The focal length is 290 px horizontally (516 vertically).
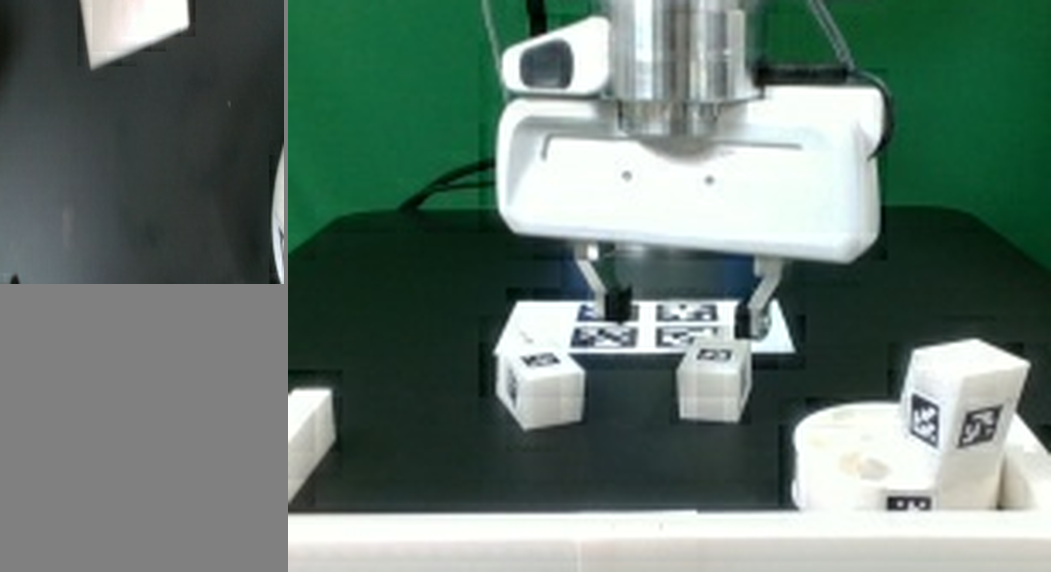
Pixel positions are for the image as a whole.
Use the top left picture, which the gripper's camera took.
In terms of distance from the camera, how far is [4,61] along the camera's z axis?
13.4 centimetres

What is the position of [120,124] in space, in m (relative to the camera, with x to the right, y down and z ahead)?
(-0.010, -0.005, 0.143)

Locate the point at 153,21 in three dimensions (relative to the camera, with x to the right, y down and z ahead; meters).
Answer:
(0.004, -0.024, 0.102)

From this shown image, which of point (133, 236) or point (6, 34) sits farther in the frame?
point (133, 236)

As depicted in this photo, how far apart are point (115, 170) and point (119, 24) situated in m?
0.056

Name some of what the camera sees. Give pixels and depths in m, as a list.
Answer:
- leg (133,0): 0.100 m

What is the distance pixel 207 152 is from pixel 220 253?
0.112 ft

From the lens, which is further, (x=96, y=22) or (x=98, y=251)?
(x=98, y=251)

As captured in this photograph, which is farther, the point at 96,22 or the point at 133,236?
the point at 133,236

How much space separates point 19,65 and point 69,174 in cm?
3.8

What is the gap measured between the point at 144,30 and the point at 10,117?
77mm

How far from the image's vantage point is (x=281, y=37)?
0.460 feet

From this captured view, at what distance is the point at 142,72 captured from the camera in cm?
13.9

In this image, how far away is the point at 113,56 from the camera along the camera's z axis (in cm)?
10.3

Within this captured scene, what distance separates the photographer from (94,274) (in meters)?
0.158

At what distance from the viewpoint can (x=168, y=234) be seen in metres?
0.156

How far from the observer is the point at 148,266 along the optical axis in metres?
0.159

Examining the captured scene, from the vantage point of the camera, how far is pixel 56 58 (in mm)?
135
